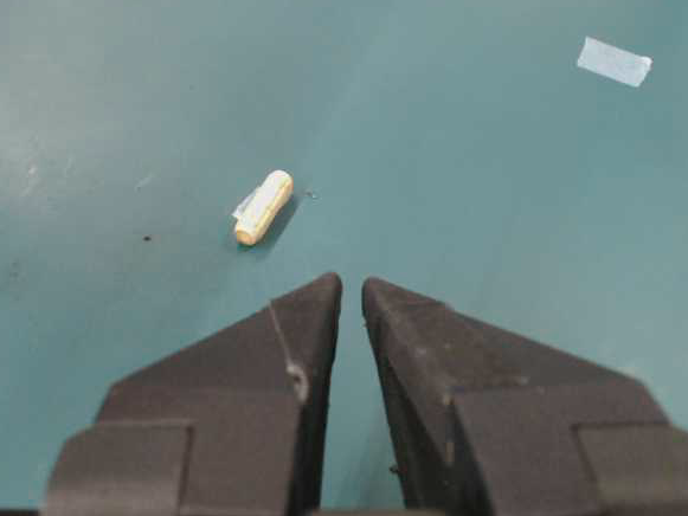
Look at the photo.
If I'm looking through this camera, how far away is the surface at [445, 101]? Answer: around 23.4 cm
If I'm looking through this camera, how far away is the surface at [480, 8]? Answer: around 25.3 cm
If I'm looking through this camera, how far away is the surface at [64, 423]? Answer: around 17.5 cm
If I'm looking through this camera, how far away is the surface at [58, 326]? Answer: around 18.6 cm
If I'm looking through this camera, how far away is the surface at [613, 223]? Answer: around 22.0 cm
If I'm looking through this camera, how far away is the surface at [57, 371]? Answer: around 18.0 cm
